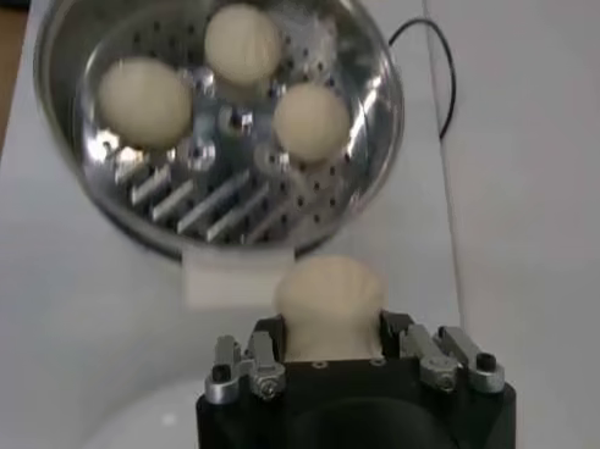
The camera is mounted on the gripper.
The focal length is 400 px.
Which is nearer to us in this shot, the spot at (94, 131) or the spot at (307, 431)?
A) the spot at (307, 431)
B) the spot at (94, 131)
A
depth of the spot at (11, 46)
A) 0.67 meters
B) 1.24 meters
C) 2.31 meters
B
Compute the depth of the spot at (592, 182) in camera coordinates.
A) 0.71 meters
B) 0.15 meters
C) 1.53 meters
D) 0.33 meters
A
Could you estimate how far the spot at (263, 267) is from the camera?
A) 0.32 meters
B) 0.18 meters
A
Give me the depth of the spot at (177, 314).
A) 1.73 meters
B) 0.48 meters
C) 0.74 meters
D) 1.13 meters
B
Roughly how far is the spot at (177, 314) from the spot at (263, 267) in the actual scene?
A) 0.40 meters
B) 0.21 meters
B
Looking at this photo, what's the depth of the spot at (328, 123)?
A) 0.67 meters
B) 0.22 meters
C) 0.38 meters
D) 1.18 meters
C
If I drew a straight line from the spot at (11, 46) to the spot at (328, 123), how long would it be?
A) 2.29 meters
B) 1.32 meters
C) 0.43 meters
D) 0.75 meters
B
